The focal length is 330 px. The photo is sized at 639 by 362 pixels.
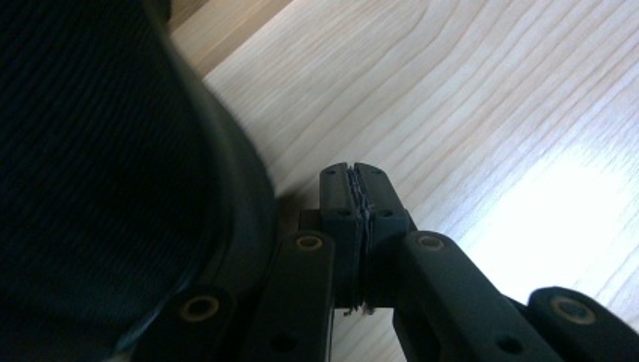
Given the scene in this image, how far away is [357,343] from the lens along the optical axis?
0.393 ft

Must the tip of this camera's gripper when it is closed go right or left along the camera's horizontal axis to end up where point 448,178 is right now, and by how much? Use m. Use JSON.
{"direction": "right", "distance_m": 0.040}

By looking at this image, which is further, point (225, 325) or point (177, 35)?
point (177, 35)

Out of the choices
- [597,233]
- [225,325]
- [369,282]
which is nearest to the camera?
[225,325]

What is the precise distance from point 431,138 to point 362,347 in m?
0.084

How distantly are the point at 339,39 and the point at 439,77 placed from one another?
0.151ft

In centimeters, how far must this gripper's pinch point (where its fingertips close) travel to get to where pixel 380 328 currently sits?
4.8

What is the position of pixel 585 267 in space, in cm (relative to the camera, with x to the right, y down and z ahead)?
(9.4, 3.1, 11.5)

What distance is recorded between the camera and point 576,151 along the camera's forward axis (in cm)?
12.2

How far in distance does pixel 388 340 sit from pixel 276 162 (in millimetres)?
81

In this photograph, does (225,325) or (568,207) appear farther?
(568,207)

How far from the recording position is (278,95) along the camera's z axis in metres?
0.143

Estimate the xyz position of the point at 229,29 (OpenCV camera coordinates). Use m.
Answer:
(-0.040, -0.068, 0.145)

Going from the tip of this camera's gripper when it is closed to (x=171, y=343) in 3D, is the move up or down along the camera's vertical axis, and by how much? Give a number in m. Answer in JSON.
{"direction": "down", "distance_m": 0.017}

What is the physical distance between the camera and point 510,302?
0.061m

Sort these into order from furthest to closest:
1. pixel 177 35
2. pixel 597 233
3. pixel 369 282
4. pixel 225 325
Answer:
pixel 177 35 → pixel 597 233 → pixel 369 282 → pixel 225 325

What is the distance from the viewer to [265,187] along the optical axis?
0.135m

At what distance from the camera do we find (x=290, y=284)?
61 mm

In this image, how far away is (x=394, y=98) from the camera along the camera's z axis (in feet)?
0.446

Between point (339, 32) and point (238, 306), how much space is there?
0.411 ft

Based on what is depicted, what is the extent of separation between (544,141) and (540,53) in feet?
0.122

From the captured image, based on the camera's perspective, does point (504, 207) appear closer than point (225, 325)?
No

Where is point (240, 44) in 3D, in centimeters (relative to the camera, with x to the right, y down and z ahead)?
(-3.6, -6.2, 14.8)

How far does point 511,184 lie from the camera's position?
0.404 feet

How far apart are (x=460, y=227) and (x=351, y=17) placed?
10.1 cm

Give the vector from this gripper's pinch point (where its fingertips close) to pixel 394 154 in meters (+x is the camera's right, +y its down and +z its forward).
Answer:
(0.020, -0.018, 0.018)

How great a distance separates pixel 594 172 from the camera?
4.73 inches
